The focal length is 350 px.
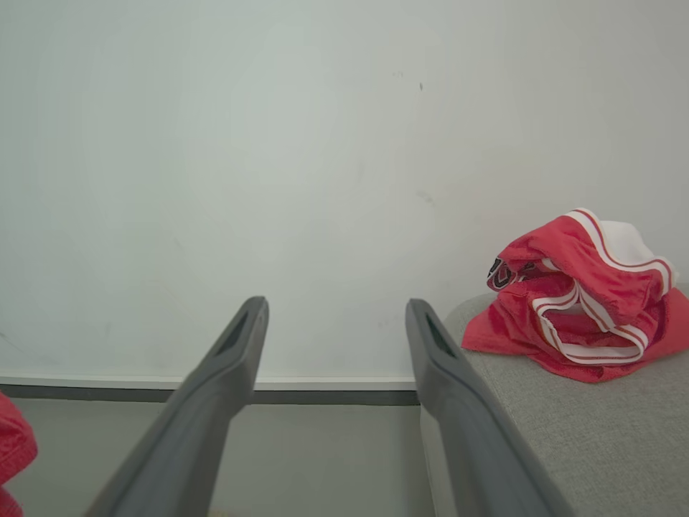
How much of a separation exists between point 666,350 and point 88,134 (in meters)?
0.781

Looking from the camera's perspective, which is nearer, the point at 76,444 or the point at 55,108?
the point at 55,108

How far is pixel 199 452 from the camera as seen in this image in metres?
0.062

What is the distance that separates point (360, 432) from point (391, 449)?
7.0cm

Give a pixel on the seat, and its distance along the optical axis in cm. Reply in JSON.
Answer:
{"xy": [673, 430], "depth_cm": 22.9}

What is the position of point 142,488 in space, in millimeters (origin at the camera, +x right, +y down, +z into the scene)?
(-32, 36, 51)

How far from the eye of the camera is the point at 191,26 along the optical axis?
490 millimetres

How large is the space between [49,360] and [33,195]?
38.7cm

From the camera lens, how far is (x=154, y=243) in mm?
615

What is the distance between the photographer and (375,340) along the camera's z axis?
0.670m

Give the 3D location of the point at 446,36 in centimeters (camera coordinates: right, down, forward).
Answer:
(13.3, -29.5, 48.0)

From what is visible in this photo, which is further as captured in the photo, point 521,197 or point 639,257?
point 521,197

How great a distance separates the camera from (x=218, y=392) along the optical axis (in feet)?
0.243

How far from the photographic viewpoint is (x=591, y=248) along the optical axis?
1.002 ft

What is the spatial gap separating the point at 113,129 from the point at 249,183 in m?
0.225

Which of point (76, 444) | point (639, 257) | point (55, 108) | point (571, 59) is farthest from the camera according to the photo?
point (76, 444)

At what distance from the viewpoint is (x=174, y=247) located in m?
0.615

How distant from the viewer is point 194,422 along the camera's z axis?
0.064m
